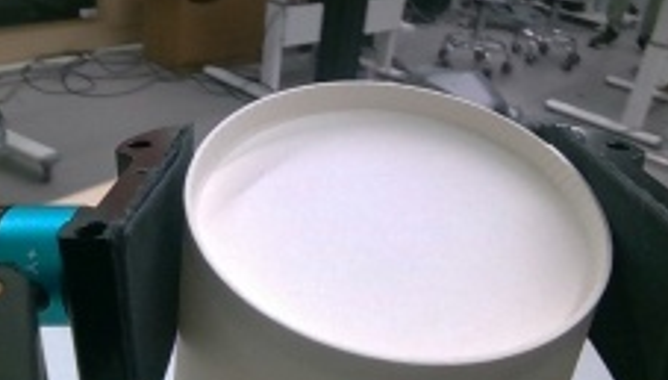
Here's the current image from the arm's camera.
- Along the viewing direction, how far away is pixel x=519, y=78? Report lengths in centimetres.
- 315.4 centimetres
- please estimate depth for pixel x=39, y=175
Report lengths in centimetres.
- 175.9 centimetres
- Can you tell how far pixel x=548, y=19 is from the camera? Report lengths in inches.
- 156.5 inches
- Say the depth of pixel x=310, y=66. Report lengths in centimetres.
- 294.2 centimetres
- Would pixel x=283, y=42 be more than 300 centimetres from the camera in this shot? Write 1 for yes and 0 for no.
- 0
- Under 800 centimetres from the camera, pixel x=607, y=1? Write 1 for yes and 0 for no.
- 1
